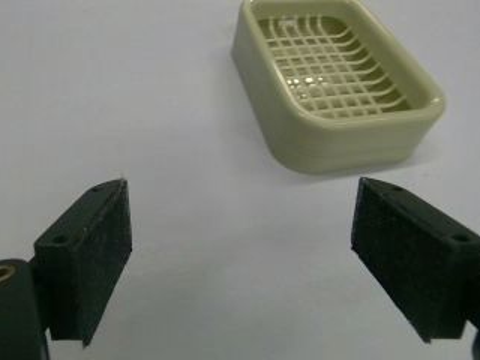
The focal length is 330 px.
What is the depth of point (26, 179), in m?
0.158
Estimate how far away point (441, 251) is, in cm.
6.7
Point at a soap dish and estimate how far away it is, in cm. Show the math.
Location: (332, 83)
Edge pixels: (245, 87), (438, 87)
Apparent size = 438 - 245 = 193 px
Real size ~ 10.1 cm
Distance = focal length * real size / apparent size = 330 * 10.1 / 193 = 17.3 cm
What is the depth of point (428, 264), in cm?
7.1
